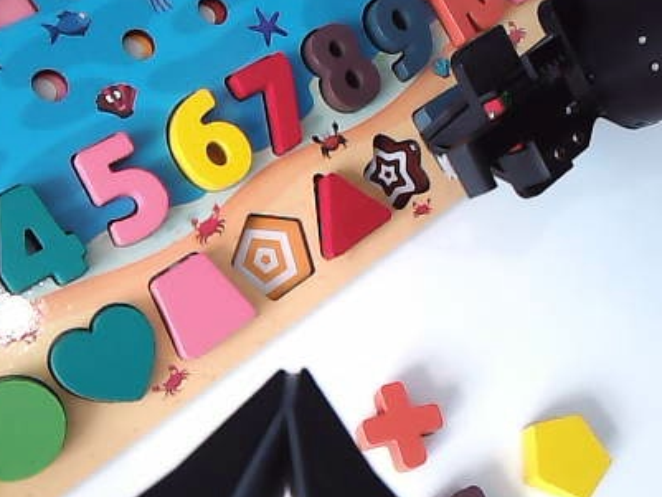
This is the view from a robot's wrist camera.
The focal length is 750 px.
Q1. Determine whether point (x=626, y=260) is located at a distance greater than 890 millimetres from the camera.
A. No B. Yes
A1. A

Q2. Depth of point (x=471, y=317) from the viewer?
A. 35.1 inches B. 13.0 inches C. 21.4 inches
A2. B

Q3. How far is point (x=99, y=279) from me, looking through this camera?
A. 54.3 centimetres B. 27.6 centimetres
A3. B

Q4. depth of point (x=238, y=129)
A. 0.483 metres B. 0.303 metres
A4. B

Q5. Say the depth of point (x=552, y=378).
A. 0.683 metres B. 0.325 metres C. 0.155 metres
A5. B

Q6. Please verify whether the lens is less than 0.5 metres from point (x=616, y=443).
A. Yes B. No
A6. A

